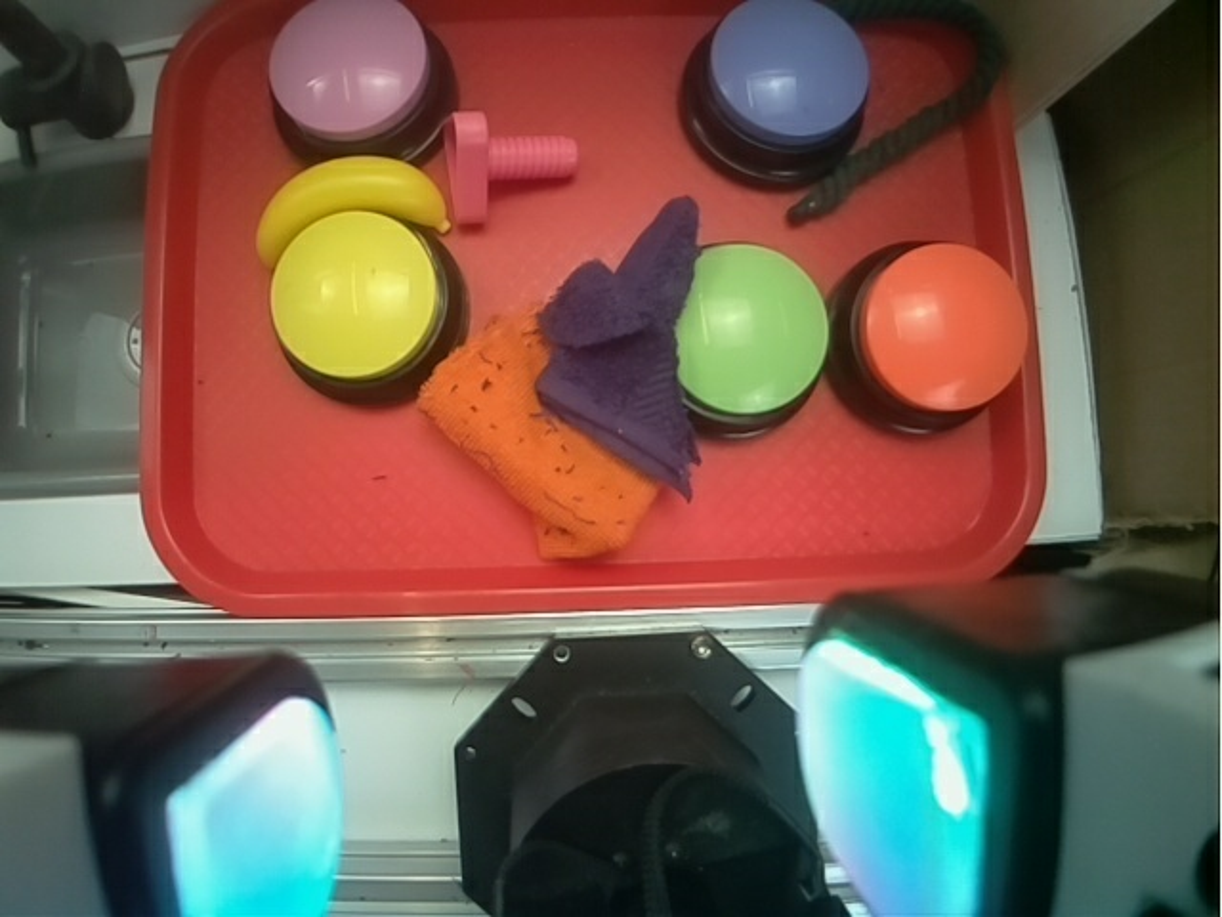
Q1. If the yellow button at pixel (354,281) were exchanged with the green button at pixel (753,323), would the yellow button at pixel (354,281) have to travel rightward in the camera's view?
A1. Yes

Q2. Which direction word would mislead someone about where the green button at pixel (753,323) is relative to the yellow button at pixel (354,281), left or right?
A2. Left

